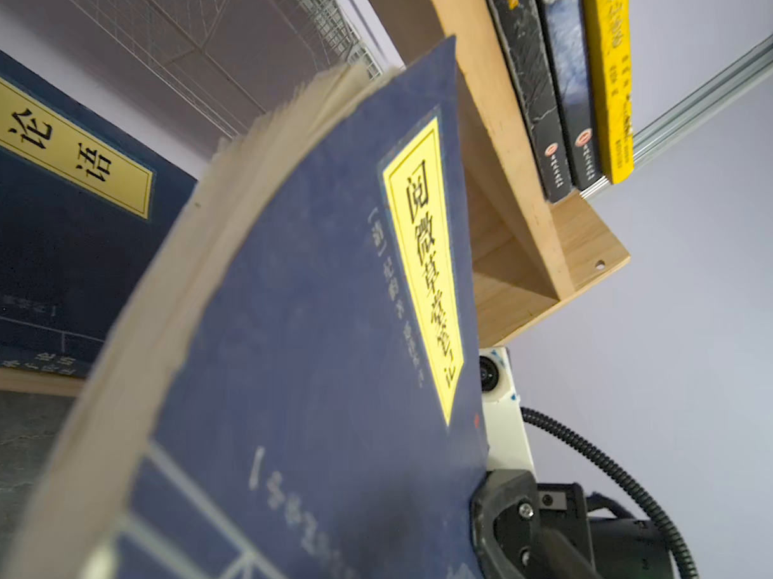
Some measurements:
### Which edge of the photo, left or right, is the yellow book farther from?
left

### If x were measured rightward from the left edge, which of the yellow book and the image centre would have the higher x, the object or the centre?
the object

